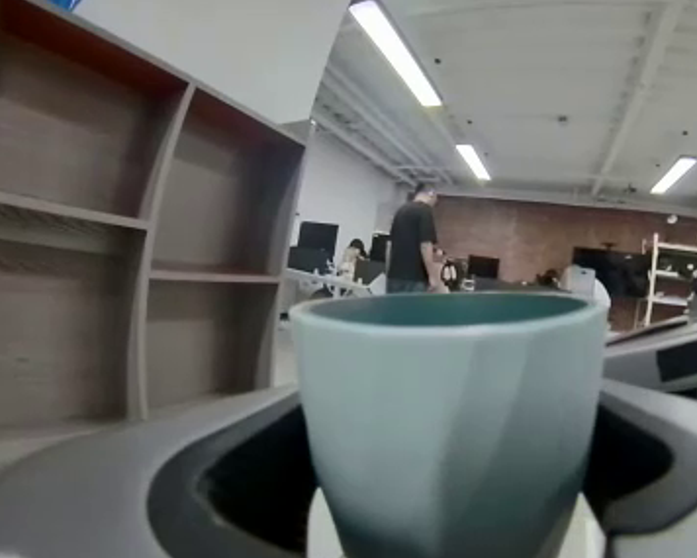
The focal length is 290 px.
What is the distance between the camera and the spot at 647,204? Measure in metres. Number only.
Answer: 2.86
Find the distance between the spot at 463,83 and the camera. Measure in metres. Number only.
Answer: 2.33
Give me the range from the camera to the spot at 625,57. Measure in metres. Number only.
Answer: 1.18
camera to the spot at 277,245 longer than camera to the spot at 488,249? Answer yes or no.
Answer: No.
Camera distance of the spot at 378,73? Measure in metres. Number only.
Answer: 2.53
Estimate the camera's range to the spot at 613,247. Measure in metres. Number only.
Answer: 3.24
